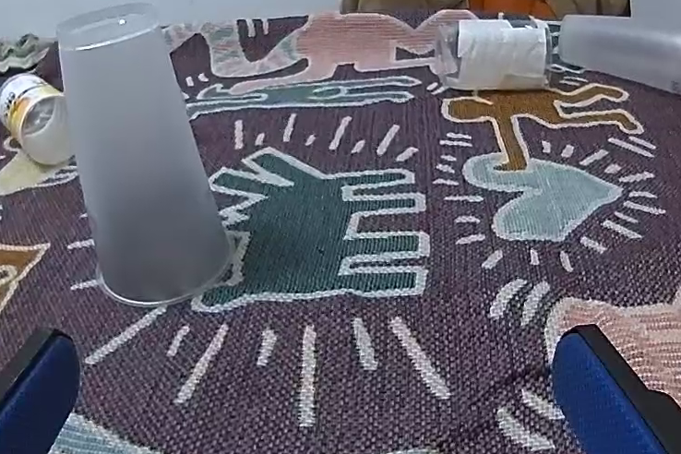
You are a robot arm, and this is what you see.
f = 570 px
Q1. What would you say the width of the frosted translucent cup located at (159, 235) is, in cm?
A1. approximately 6.3 cm

Q2. Nearer to camera: the frosted translucent cup located at (159, 235), or the patterned cloth located at (349, 419)?
A2. the patterned cloth

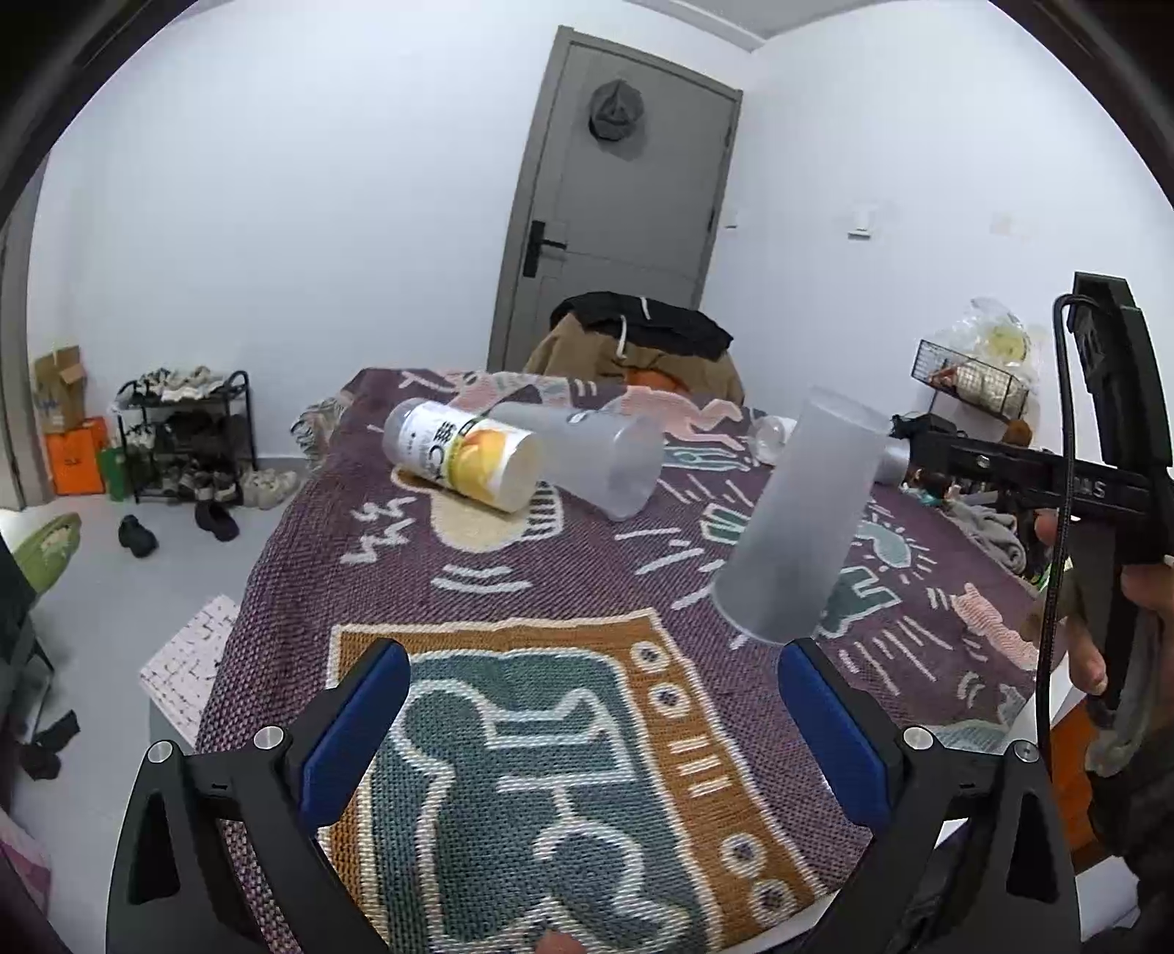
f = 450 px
Q3. What would you say the width of the white-wrapped bottle located at (491, 461) is, in cm?
A3. approximately 5.8 cm

Q4. Nearer to camera: the white-wrapped bottle located at (491, 461), or the patterned cloth located at (593, 759)?
A4. the patterned cloth

